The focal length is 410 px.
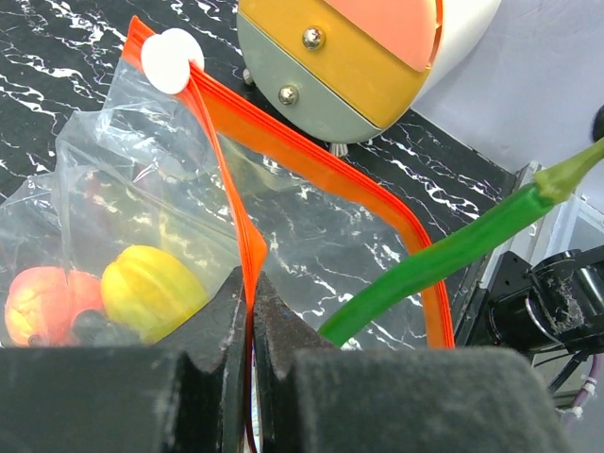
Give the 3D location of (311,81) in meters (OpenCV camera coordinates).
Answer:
(0.010, -0.157, 0.447)

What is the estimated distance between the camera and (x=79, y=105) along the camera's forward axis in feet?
1.444

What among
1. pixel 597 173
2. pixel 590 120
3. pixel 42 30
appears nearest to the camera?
pixel 42 30

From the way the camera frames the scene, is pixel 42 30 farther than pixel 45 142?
Yes

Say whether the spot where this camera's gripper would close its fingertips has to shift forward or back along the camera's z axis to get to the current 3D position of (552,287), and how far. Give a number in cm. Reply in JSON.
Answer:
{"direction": "forward", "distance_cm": 24.1}

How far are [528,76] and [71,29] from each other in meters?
0.593

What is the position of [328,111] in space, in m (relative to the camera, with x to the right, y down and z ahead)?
(0.028, -0.127, 0.460)

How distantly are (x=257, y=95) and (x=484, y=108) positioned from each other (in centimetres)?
32.6

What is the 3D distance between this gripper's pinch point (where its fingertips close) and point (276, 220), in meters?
0.321

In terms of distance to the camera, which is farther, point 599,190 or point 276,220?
point 599,190

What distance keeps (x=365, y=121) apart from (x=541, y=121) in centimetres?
29.6

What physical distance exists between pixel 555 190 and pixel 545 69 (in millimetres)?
507

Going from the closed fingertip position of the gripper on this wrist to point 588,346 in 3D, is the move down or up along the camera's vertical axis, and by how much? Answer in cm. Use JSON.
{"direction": "down", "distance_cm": 8.4}

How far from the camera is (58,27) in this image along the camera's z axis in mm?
485

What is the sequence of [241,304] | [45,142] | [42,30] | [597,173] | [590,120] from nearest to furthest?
[241,304] < [45,142] < [42,30] < [590,120] < [597,173]

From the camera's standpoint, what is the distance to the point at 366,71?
0.400m

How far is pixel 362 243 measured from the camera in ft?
1.647

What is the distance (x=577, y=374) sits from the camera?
48.3 cm

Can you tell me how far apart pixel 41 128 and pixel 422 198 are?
459 mm

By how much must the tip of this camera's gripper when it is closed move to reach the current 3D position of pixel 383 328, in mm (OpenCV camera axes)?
(102, 86, 284)

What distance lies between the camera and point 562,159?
60.4cm

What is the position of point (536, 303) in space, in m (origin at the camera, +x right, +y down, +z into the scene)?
(0.228, 0.075, 0.423)

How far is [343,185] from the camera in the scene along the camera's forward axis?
0.155m

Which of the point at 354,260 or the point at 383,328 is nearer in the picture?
the point at 383,328

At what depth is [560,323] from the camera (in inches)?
15.16

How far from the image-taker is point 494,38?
0.549 meters

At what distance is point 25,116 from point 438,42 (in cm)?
42.0
